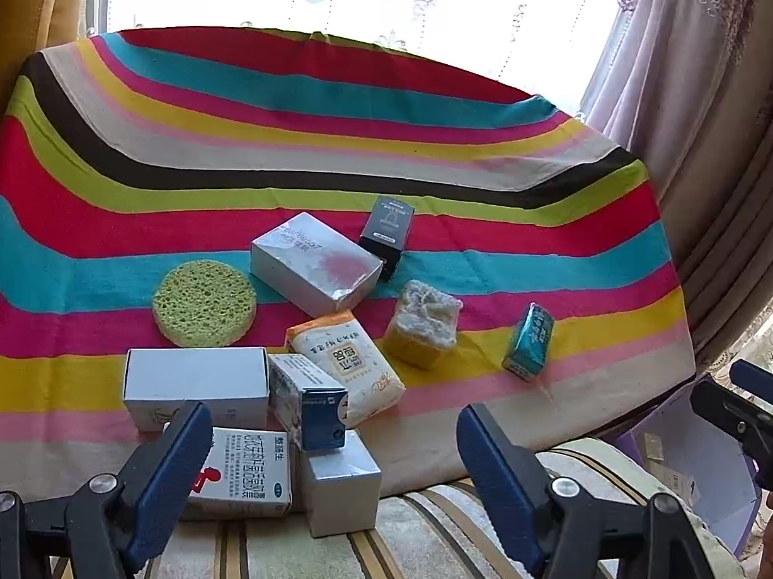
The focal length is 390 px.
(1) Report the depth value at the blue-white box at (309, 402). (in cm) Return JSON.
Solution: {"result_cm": 17.6}
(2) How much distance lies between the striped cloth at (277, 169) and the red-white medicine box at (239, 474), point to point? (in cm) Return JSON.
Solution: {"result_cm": 37.3}
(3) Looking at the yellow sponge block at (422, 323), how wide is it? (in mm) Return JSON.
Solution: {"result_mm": 52}
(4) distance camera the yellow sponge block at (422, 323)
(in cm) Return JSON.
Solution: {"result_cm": 28.0}
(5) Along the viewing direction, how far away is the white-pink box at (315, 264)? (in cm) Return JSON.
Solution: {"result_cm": 29.3}
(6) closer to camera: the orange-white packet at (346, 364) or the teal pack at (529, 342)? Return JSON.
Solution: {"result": "orange-white packet"}
